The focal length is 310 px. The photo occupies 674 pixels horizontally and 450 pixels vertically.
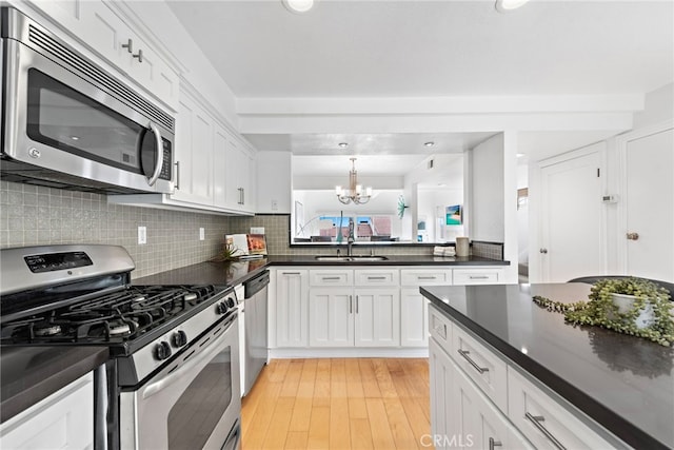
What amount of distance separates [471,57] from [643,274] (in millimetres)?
2516

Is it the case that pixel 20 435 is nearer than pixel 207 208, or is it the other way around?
pixel 20 435

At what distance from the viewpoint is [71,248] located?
4.30ft

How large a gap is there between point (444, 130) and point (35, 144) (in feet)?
9.27

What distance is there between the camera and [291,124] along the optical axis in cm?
290

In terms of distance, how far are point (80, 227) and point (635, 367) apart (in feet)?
6.66

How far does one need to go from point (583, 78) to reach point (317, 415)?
129 inches

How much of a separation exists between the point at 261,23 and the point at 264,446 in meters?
2.43

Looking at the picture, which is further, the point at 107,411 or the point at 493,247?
the point at 493,247

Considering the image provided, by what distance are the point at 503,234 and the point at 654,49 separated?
5.35ft

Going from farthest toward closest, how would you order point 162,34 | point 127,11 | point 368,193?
point 368,193 > point 162,34 > point 127,11

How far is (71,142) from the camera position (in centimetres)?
97

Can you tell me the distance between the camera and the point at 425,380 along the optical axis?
2.50 metres

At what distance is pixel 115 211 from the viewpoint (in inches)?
66.4

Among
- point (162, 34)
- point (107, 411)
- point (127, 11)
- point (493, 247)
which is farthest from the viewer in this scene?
point (493, 247)

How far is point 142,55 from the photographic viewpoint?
1332mm

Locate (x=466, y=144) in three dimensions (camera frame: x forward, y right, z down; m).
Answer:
(3.35, 1.39, -0.86)

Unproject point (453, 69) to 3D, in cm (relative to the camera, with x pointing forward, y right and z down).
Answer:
(233, 87, -117)

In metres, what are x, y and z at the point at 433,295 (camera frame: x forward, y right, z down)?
(1.46, 0.45, 0.33)

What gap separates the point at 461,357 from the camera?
1.20 meters

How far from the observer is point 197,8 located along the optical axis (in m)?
1.68

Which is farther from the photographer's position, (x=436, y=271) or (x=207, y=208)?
(x=436, y=271)

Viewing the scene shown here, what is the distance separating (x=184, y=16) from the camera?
1738 mm
